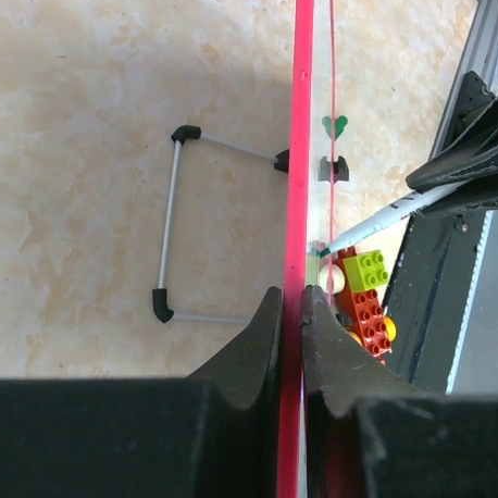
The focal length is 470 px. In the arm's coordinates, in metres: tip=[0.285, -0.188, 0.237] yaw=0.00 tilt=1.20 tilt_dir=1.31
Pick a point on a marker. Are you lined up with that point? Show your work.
Marker: at (413, 201)
Where the gripper would land if lowered vertically: (121, 329)
Gap right in the image ≈ 0.090 m
Gap up in the image ≈ 0.057 m
Image right, in the arm's axes = (cos(yaw), sin(yaw)) = (cos(0.00), sin(0.00)) = (1.000, 0.000)
Image up, in the arm's axes = (-sin(yaw), cos(yaw)) = (0.000, 1.000)
Move = gap right * image right + gap up * image up = 0.090 * (1.000, 0.000) + 0.057 * (0.000, 1.000) = (0.090, 0.057) m
Target = tip + move = (0.285, -0.188) + (0.090, 0.057) = (0.375, -0.131) m
Distance to move = sqrt(0.090^2 + 0.057^2) = 0.107 m
Lined up (within 0.02 m)? 0.107 >= 0.02, so no
